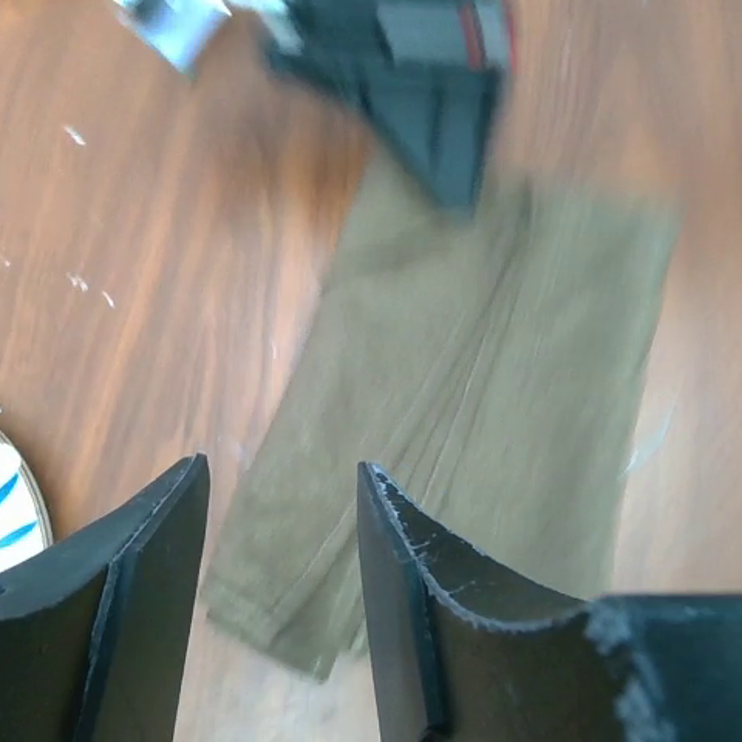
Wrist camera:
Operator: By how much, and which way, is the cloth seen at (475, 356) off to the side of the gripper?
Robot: 8.7 cm right
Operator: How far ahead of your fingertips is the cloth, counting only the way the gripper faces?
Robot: 12.1 cm
